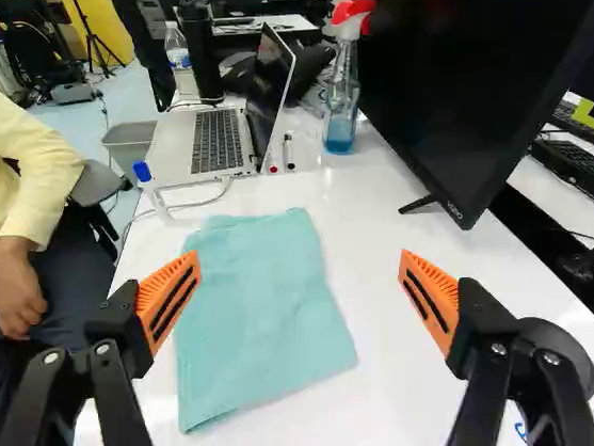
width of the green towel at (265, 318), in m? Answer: 0.187
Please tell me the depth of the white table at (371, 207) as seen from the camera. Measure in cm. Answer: 43.8
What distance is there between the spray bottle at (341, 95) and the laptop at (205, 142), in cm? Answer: 30.6
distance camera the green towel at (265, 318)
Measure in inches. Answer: 11.4
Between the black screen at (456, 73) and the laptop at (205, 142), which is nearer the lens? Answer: black screen
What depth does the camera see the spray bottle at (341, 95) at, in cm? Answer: 49.2
